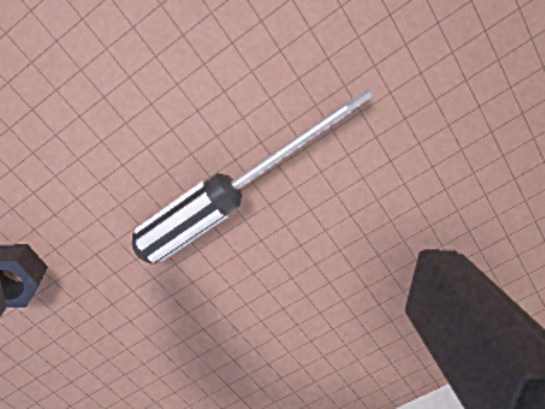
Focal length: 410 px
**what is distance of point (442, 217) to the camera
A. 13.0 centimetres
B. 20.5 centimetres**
B.

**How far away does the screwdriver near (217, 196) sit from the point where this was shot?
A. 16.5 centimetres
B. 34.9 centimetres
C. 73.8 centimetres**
A.

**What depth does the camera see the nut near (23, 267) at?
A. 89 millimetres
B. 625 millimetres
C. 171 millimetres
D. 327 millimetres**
C.

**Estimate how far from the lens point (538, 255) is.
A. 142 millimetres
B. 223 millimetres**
B.

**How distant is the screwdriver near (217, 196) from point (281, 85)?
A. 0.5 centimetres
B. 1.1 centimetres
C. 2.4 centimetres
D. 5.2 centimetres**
D.

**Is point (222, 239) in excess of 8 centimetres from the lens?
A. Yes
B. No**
A.

